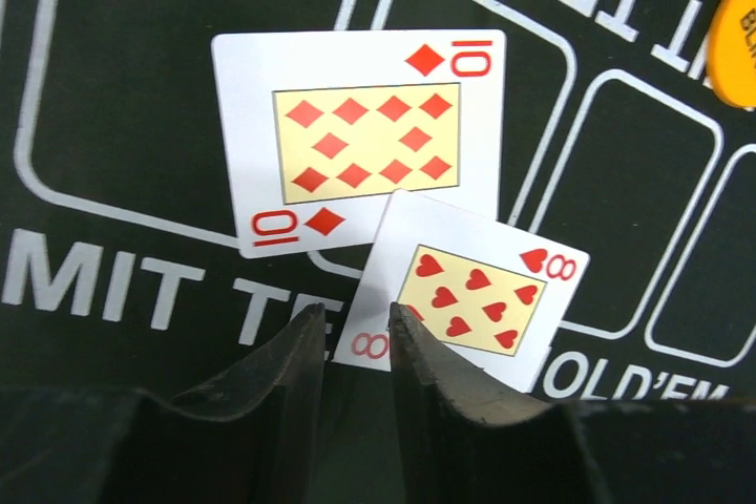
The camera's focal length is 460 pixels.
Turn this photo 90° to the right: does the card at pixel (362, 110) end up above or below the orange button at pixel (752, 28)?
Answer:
Above
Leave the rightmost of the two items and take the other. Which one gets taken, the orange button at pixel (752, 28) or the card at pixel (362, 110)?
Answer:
The card
